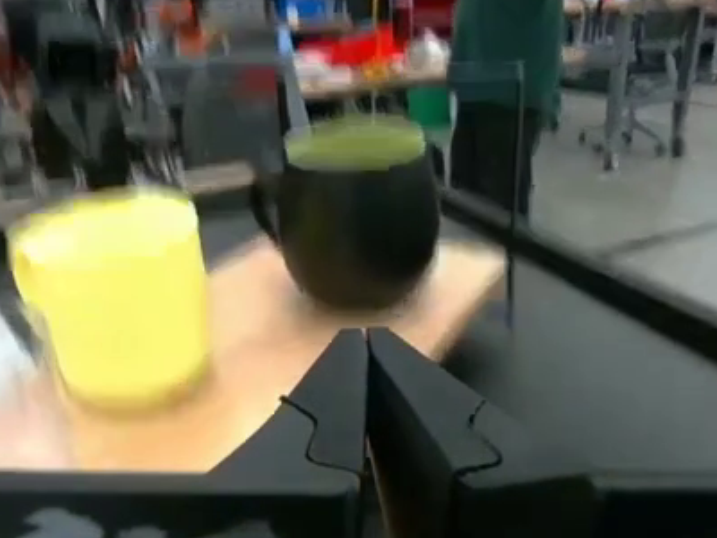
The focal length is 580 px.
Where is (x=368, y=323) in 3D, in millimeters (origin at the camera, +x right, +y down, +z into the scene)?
(5, 34, 368)

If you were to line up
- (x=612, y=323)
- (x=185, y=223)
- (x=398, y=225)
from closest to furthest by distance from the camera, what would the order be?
(x=185, y=223) → (x=398, y=225) → (x=612, y=323)

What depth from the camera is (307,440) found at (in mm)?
64

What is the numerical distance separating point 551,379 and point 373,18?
423.1 cm

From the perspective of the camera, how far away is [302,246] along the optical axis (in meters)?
0.354

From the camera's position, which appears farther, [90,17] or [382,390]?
[90,17]

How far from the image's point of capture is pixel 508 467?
0.060 m

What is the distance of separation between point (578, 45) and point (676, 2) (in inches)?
19.23

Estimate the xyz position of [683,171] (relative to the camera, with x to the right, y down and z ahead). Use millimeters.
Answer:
(1742, -530, 3271)

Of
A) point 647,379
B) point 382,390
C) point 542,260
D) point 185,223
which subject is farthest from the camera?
point 542,260

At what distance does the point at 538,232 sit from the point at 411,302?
0.232m

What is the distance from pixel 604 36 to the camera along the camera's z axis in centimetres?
322.0

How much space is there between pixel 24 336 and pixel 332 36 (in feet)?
12.718

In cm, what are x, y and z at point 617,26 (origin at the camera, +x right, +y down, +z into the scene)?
(136.3, -129.0, 315.6)

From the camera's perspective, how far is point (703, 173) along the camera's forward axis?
10.584 feet

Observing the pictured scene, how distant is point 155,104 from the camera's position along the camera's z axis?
1.680 feet

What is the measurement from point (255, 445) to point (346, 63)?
2539mm

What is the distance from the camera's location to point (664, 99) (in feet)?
11.281

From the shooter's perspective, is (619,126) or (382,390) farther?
(619,126)

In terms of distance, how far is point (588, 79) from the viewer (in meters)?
3.464

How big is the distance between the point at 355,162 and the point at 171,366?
0.495 ft

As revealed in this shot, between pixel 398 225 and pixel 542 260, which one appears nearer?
pixel 398 225

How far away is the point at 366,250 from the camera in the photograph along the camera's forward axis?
341 mm
